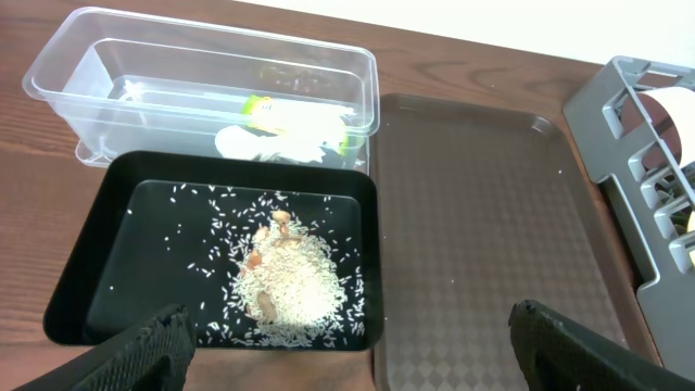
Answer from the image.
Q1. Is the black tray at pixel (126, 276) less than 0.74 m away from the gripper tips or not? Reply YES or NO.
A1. YES

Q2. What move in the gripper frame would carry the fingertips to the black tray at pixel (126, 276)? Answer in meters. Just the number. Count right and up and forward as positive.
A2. (-0.212, -0.142, 0.193)

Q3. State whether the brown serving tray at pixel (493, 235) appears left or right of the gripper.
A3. right

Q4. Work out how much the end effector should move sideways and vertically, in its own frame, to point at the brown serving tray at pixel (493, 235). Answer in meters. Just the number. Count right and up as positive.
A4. (0.174, -0.158)

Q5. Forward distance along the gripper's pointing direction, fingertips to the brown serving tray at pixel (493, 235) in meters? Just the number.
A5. 0.293

